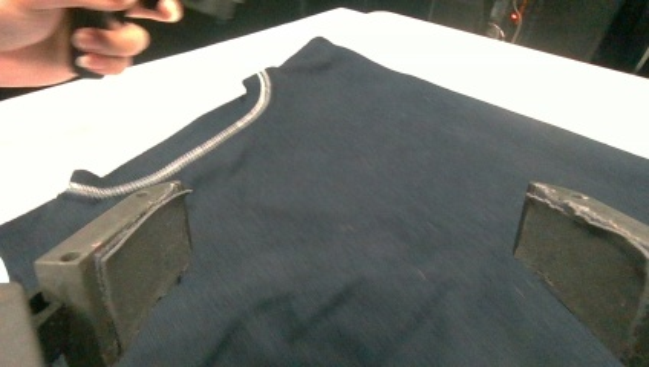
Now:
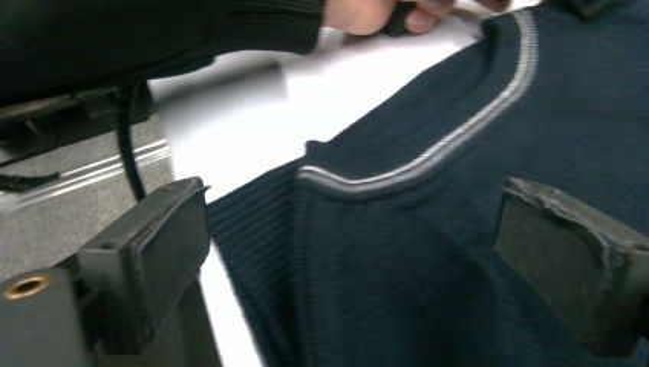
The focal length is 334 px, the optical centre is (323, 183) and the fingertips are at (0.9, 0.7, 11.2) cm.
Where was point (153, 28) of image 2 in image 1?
out of view
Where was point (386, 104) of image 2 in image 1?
[168, 141]
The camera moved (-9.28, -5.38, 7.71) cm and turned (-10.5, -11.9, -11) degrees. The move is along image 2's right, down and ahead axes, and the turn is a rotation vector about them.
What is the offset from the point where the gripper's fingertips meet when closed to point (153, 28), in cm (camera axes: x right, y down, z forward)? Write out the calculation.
Same point in image 1: out of view, so can't triangulate
Estimated depth ≈ 15.9 cm
Right of the camera ≈ -8.2 cm
Down from the camera ≈ -7.5 cm
From the fingertips = (right, down, depth) − fingertips = (-8.2, -7.5, 15.9) − (0.9, 0.7, 11.2) = (-9.1, -8.2, 4.7) cm
Between the fingers? no
